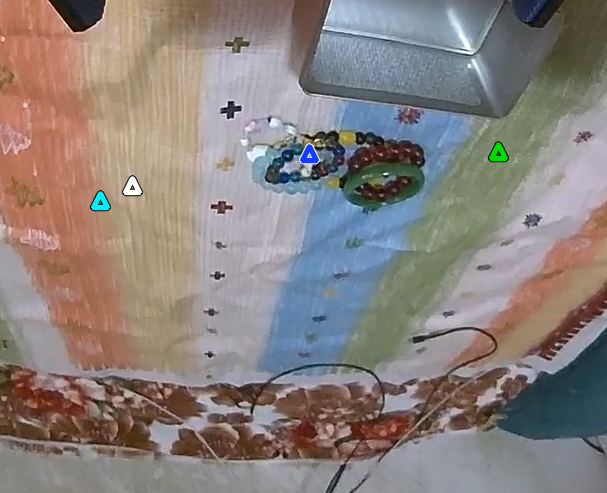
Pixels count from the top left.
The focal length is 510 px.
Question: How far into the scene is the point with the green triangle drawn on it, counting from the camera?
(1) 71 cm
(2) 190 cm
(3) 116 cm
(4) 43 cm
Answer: 4

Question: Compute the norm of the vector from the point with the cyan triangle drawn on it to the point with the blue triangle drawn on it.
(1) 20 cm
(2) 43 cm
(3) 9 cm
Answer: 1

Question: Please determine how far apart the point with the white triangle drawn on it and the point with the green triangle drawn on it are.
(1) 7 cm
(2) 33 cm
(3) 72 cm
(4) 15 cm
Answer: 2

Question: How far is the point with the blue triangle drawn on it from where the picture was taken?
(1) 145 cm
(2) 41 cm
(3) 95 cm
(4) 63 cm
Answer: 2

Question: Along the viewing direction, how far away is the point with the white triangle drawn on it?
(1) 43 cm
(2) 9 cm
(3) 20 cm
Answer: 1

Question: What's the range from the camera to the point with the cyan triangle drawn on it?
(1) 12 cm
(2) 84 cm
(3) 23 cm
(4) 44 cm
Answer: 4

